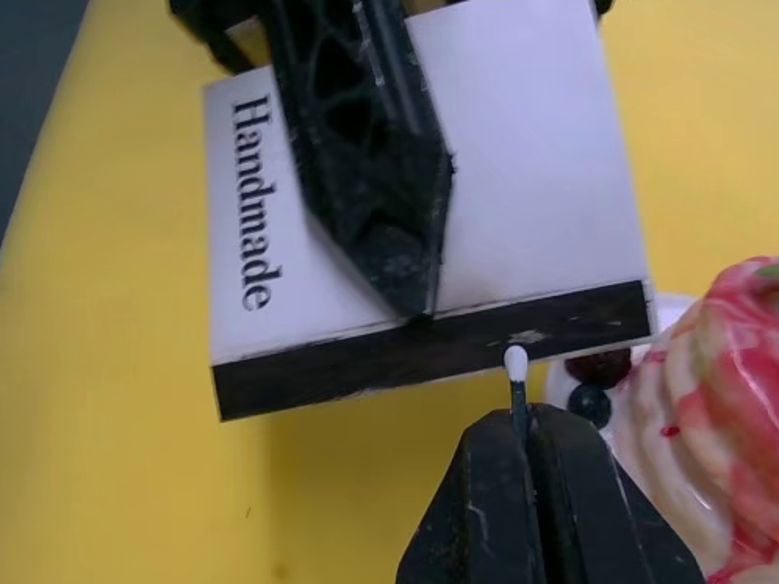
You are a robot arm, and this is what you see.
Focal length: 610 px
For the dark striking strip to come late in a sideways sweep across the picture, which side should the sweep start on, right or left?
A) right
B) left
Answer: B
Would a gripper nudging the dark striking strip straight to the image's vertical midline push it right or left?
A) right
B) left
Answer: B
